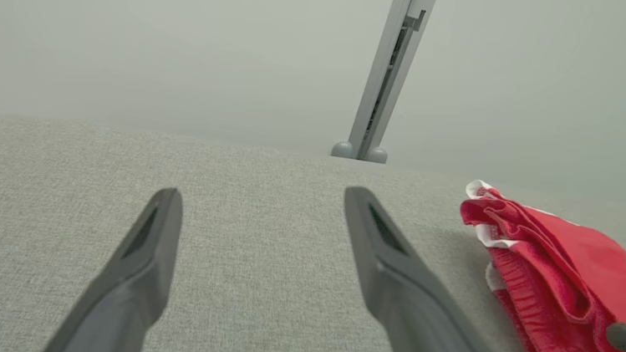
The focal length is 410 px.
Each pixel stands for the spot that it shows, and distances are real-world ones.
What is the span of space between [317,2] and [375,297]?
69.8cm

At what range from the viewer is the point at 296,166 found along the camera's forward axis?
1.397 ft

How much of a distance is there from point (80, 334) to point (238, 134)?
75.2 cm

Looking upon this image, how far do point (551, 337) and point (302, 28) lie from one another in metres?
0.613

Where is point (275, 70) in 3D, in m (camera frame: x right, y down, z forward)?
(-0.071, -0.195, 0.750)

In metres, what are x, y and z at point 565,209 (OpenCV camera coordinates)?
(0.280, 0.037, 0.481)

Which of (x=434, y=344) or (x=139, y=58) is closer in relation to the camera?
(x=434, y=344)

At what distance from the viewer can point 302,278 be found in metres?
0.274

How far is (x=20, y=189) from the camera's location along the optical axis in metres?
0.289

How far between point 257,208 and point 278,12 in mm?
480

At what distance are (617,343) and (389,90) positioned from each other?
63.2 centimetres

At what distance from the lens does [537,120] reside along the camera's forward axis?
2.831ft

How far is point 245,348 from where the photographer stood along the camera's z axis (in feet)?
0.718

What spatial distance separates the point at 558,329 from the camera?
238 mm

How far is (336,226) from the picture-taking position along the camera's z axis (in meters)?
0.337

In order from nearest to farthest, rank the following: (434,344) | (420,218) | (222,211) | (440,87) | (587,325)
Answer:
1. (434,344)
2. (587,325)
3. (222,211)
4. (420,218)
5. (440,87)

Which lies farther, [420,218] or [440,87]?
[440,87]

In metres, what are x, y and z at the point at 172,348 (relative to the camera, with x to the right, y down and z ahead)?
(-0.073, 0.090, 0.208)

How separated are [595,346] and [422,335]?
8.42 inches

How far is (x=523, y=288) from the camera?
0.256m

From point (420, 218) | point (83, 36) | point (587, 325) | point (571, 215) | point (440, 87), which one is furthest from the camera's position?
point (440, 87)

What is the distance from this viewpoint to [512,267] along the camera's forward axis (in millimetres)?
265

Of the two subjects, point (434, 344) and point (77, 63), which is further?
point (77, 63)
